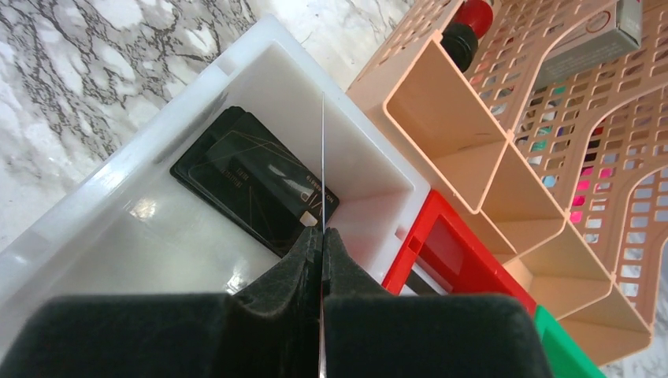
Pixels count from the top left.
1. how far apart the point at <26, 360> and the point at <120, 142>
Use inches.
7.1 inches
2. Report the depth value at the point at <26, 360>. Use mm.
30 millimetres
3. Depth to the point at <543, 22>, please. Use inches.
11.3 inches
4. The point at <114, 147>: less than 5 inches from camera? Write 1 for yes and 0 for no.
0
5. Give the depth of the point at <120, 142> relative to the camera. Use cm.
18.2 centimetres
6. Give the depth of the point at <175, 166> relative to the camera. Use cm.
18.6 centimetres
